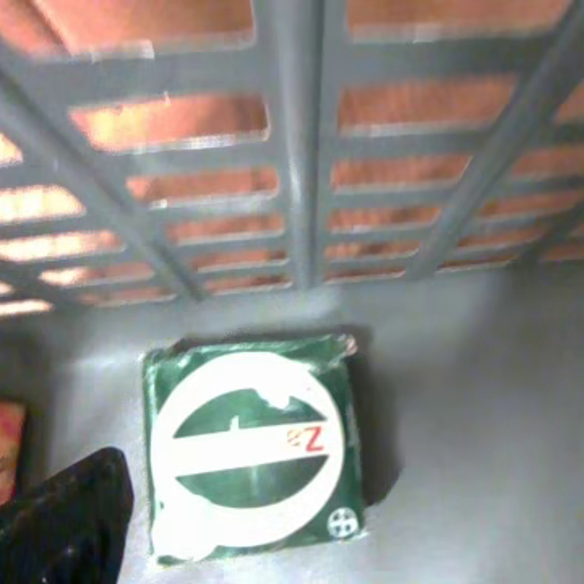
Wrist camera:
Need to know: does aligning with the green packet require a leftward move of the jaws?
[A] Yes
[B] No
A
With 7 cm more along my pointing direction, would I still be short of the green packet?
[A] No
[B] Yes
A
